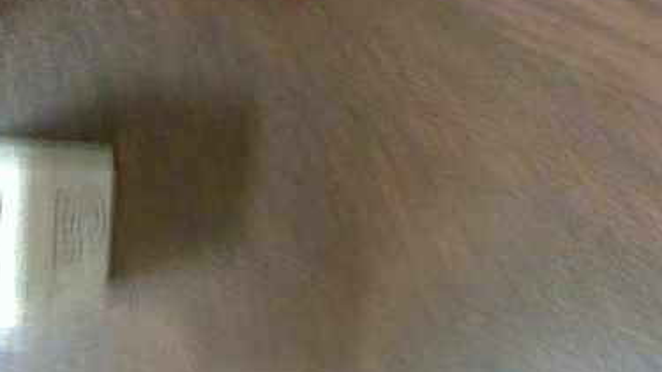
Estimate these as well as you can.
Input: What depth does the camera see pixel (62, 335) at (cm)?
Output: Estimated at 12.5 centimeters.
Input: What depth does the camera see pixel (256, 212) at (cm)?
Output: Maybe 12.2 centimeters.
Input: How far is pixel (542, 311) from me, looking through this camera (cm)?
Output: Looks like 11.9 centimeters.
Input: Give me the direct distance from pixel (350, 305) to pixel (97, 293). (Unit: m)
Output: They're about 0.055 meters apart.
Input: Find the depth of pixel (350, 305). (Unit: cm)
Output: 12.1 centimeters from the camera.
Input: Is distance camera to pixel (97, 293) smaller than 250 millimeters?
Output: yes
